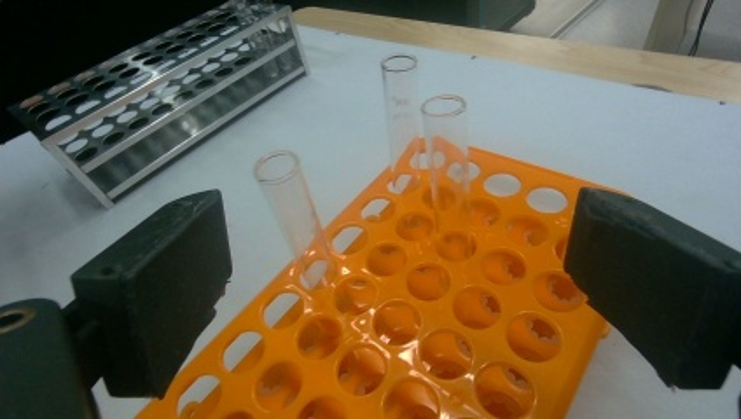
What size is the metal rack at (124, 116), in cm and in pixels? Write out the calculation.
Physical size ≈ 24.0 cm
Edges: (56, 158), (297, 38)
Apparent size = √((297 - 56)² + (158 - 38)²) = 269 px
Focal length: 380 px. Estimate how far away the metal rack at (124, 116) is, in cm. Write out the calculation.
Distance = focal length · physical size / apparent size = 380 · 24.0 / 269 = 33.9 cm
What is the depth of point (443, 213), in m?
0.160
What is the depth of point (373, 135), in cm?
32.4
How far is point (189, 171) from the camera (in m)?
0.336
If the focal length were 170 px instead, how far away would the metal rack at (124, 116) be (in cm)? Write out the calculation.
Distance = focal length · physical size / apparent size = 170 · 24.0 / 269 = 15.2 cm
